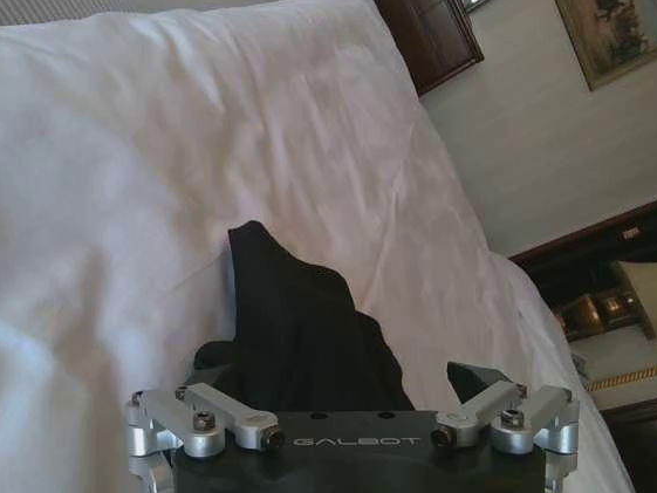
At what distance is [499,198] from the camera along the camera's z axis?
3.530m

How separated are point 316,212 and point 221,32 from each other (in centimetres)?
19.1

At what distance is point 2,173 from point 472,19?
3330mm

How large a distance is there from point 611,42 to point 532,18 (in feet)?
1.680

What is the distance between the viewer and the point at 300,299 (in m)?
0.273

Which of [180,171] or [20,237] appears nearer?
[20,237]

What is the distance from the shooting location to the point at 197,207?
0.284 meters

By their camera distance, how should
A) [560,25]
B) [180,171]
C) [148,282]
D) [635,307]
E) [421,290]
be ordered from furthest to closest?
1. [560,25]
2. [635,307]
3. [421,290]
4. [180,171]
5. [148,282]

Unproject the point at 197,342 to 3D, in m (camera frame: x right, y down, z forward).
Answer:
(-0.070, 0.051, 0.242)

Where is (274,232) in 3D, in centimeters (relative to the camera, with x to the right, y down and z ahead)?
(-4.1, -1.0, 34.9)

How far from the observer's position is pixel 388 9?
266.2cm

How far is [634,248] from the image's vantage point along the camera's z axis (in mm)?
3282

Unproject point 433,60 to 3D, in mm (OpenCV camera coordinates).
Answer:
(615, -1088, 2753)

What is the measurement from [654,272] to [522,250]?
4.633 feet

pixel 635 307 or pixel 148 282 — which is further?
pixel 635 307

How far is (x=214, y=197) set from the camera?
1.000 ft

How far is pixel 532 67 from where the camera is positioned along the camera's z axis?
3.082 m

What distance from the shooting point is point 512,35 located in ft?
9.894

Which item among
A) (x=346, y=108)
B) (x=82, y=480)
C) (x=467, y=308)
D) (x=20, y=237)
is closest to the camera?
(x=82, y=480)

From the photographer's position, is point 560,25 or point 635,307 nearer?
point 635,307

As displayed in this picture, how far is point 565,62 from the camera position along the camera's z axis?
3.035 m

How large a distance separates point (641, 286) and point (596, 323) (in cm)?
28.4

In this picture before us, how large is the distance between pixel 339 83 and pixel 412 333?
41.4 cm
